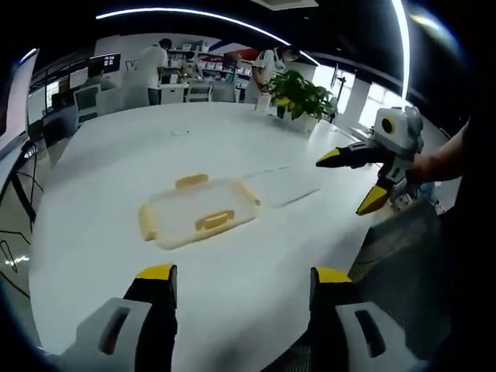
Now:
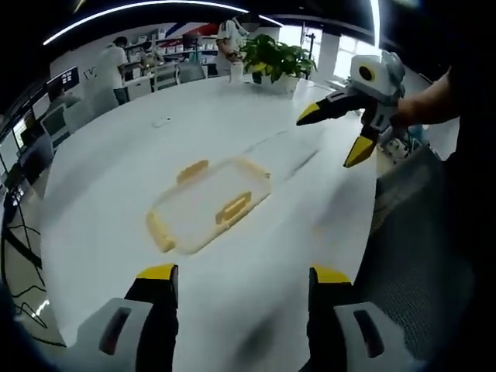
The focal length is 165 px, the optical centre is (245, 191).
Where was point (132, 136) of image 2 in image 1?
[151, 136]
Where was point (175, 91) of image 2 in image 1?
[203, 107]
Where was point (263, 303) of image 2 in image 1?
[215, 312]
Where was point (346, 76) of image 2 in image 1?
[369, 125]
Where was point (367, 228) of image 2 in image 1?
[346, 271]
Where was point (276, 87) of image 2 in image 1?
[295, 125]
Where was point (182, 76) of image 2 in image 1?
[214, 94]
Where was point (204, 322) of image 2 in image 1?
hidden
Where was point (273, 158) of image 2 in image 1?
[269, 188]
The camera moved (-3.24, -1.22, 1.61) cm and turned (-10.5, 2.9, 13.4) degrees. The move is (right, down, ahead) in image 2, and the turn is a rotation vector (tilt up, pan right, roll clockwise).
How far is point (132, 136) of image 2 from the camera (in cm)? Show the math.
Match in image 1: (151, 136)
Lens distortion: too large to triangulate
Estimated depth ≈ 38.3 cm
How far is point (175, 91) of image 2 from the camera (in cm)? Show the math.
Match in image 1: (203, 107)
Lens distortion: too large to triangulate
Estimated depth ≈ 72.8 cm
